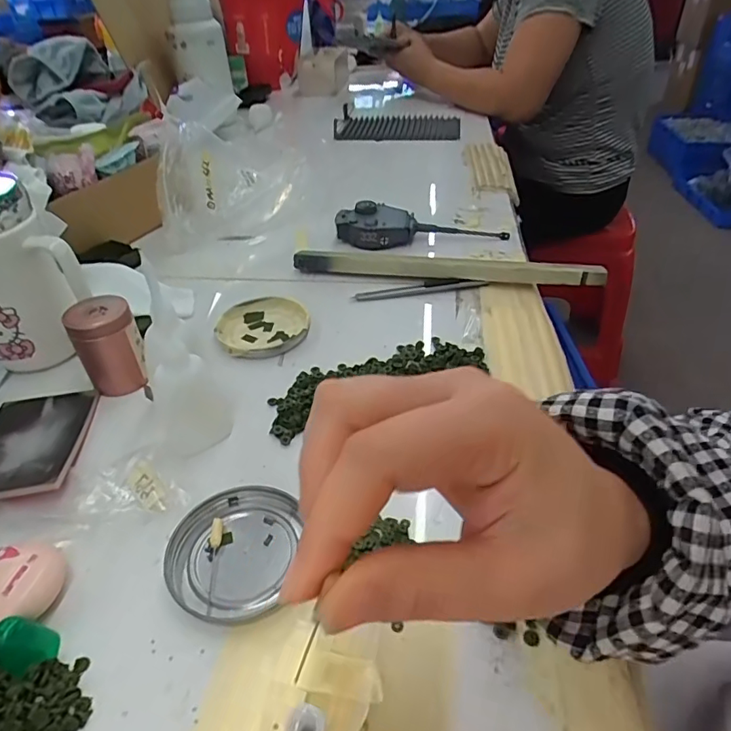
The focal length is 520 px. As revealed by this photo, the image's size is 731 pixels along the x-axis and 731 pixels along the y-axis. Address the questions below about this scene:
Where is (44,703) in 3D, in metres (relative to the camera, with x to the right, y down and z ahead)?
(-0.143, 0.150, 0.231)

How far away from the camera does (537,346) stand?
41.5 centimetres

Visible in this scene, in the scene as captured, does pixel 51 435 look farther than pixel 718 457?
Yes

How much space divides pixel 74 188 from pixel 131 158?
72mm

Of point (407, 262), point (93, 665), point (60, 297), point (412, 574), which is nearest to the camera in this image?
point (412, 574)

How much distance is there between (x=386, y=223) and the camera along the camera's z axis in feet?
1.84

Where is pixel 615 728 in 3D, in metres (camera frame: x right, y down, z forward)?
(0.108, 0.157, 0.226)

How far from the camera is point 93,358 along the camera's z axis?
381mm

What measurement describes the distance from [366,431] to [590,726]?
0.621 feet

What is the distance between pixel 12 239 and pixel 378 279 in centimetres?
29.9

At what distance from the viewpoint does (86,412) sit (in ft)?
1.24

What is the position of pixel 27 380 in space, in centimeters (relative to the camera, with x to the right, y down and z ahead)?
(-27.1, 1.2, 41.8)

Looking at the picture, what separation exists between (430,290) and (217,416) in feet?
0.80

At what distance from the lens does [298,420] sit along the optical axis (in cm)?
36.1

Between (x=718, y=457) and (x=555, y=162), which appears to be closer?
(x=718, y=457)

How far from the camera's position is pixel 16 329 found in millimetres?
393

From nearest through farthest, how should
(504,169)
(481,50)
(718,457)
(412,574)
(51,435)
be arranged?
(412,574) → (718,457) → (51,435) → (504,169) → (481,50)

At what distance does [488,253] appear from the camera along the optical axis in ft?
1.85

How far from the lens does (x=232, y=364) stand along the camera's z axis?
41.9cm

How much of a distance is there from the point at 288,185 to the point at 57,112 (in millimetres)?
393

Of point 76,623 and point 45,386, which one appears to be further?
point 45,386

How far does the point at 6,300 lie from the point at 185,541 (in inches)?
9.22

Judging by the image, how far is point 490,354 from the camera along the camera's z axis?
1.355 feet
